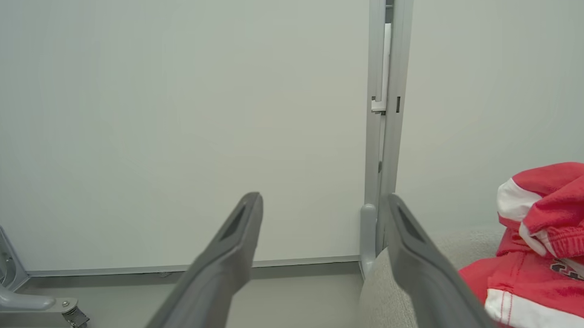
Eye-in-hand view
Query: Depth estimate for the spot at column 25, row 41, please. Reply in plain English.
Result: The depth of the spot at column 25, row 41 is 61.8 centimetres.
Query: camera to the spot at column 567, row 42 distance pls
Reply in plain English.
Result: The spot at column 567, row 42 appears at a camera distance of 58.3 centimetres.
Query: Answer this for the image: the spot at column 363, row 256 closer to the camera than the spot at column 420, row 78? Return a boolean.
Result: false
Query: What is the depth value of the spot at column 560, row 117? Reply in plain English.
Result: The spot at column 560, row 117 has a depth from the camera of 63.6 centimetres.
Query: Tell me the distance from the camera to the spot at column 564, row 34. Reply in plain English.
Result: The distance from the camera to the spot at column 564, row 34 is 57.8 centimetres.
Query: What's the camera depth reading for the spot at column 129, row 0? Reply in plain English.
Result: The camera depth at the spot at column 129, row 0 is 59.0 centimetres.
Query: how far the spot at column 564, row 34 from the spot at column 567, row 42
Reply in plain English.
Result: The actual distance between the spot at column 564, row 34 and the spot at column 567, row 42 is close to 1.9 centimetres.
